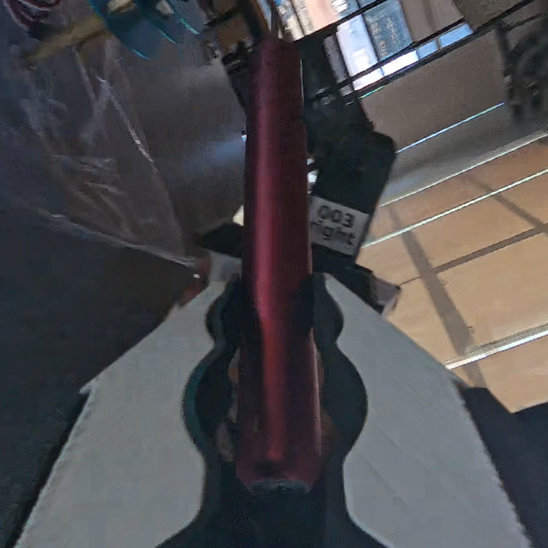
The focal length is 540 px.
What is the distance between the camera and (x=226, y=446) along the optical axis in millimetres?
305

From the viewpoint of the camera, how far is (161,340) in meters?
0.106

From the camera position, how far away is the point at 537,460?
0.252 ft

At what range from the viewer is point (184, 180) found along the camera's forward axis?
1.405 feet

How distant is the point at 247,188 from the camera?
0.158 m

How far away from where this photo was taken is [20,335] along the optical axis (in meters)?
0.188
